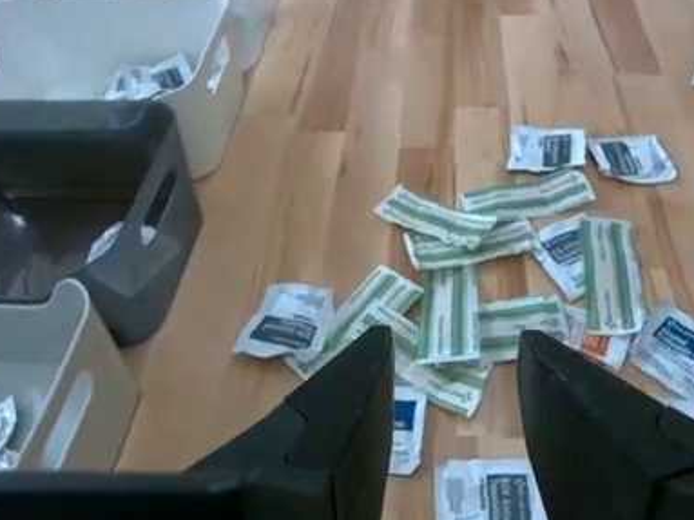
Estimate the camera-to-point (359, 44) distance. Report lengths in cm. Maybe 54.7 cm.
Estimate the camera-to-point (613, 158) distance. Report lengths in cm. Maybe 40.9 cm.
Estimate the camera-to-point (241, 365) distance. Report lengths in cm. Maybe 34.6 cm.
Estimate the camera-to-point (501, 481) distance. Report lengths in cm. Maybe 28.0 cm.
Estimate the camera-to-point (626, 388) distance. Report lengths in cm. Maybe 7.6 cm.
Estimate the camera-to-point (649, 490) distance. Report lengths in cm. Maybe 5.8 cm.
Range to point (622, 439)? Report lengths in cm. About 6.4 cm.
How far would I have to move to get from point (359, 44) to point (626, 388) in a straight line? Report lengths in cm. ~52.0 cm
